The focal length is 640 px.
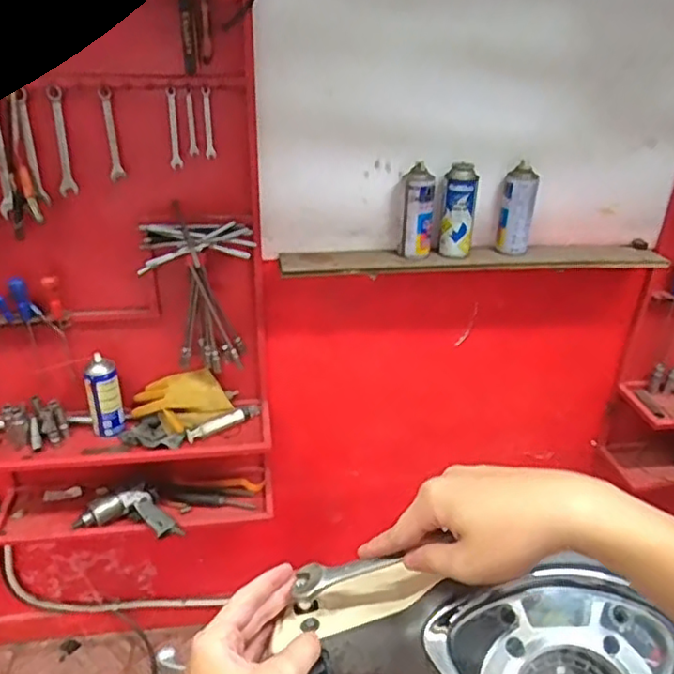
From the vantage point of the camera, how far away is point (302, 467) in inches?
63.23

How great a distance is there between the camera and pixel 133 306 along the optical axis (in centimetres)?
126.3

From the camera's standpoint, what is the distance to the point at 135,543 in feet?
5.250

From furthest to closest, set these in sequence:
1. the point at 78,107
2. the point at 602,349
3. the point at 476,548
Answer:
the point at 602,349
the point at 78,107
the point at 476,548

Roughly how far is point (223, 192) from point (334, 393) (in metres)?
0.573

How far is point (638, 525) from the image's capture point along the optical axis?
0.354m

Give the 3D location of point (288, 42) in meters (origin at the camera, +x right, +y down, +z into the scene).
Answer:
(-0.082, -0.501, 1.082)

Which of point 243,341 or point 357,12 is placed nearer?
point 357,12

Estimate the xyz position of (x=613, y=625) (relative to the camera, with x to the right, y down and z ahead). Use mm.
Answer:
(201, 209, 462)

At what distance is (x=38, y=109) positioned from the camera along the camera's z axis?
105.2 centimetres

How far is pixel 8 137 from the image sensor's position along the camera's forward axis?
1.059 m

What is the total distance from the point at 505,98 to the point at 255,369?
2.388 ft

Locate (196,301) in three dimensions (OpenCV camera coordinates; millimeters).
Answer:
(-270, -68, 1222)

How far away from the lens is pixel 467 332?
4.639 feet

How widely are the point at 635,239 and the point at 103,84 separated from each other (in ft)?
3.562

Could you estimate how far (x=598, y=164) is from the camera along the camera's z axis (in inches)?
51.07

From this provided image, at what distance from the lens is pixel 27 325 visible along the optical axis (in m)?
1.233

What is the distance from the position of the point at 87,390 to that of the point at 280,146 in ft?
2.027

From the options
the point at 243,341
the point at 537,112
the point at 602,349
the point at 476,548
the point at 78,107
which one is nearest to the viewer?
the point at 476,548

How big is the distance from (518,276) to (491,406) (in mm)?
371

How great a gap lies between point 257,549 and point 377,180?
0.993m

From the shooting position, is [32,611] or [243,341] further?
[32,611]

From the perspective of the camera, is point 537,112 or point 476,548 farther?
point 537,112
